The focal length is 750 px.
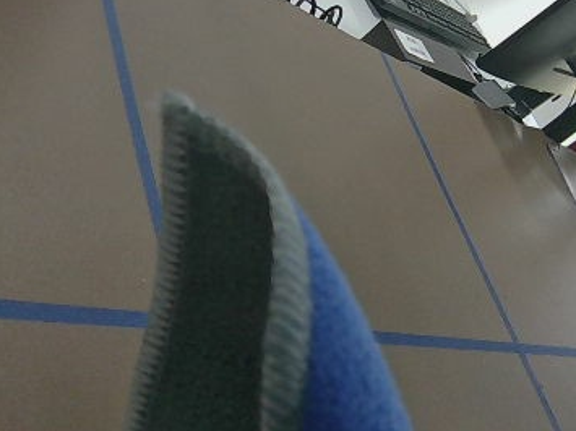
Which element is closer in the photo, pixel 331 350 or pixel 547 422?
pixel 331 350

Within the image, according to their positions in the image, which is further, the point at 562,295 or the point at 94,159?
the point at 562,295

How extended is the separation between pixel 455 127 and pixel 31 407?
69.9 centimetres

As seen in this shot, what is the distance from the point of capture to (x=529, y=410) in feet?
2.163

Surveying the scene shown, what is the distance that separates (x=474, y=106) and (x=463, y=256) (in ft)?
1.213

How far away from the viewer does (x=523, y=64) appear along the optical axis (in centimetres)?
110.7

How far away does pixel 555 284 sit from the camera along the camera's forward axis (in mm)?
871

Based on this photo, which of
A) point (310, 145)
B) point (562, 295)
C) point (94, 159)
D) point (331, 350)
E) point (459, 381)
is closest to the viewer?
point (331, 350)

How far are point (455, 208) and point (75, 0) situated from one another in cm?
44.1

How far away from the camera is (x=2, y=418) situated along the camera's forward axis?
1.127 feet

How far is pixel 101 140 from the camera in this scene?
482 millimetres

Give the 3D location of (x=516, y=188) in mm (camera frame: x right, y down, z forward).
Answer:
(300, -34, 970)

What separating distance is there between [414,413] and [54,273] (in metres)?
0.275

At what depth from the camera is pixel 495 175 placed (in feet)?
3.082

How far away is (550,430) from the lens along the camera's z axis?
2.184 feet

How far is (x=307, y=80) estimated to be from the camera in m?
0.726

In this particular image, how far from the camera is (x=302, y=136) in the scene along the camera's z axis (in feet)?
2.162

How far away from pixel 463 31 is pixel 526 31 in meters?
0.513

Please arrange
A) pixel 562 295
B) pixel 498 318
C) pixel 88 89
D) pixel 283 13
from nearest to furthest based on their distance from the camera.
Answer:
1. pixel 88 89
2. pixel 498 318
3. pixel 283 13
4. pixel 562 295

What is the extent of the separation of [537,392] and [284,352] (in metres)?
0.636

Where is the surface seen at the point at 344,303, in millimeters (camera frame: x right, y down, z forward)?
(9, 14, 118)

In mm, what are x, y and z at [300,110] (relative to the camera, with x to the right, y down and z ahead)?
(12, -95, 682)

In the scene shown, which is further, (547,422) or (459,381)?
(547,422)
